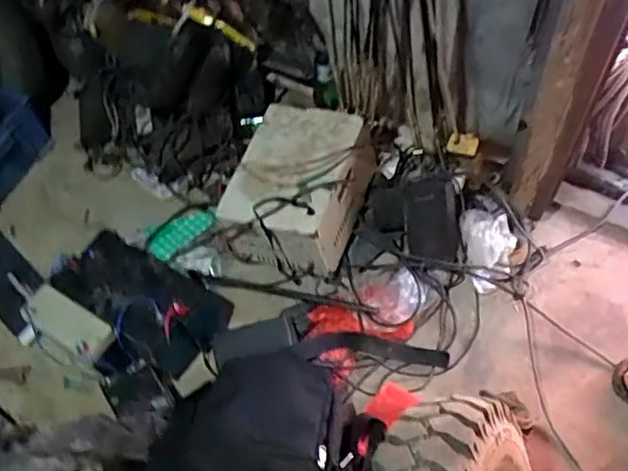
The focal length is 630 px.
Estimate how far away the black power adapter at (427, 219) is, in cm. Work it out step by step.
Edge pixels: (428, 174), (435, 262)
Actual size ≈ 17.2 cm
Size in pixels = sqrt((435 - 428)^2 + (262 - 174)^2) = 88 px
Depth = focal length * actual size / size in pixels = 630 * 17.2 / 88 = 123.1 cm
